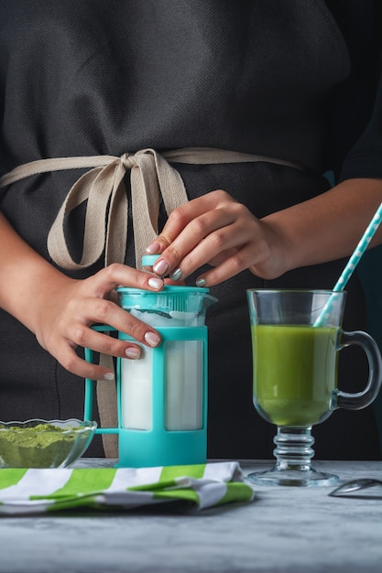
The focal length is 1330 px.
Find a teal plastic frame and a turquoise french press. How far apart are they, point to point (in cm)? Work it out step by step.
Teal plastic frame: at (158, 435), depth ≈ 122.1 cm
Turquoise french press: at (161, 380), depth ≈ 122.1 cm
Offset across the image ≈ 5.1 cm
Depth offset = 122.1 - 122.1 = 0.0 cm
Straight-line distance = √(offset across the image² + depth offset²) = √(5.1² + 0.0²) = 5.1 cm
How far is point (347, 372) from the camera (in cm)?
154.1
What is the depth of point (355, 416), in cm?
155.6
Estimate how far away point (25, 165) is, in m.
1.557
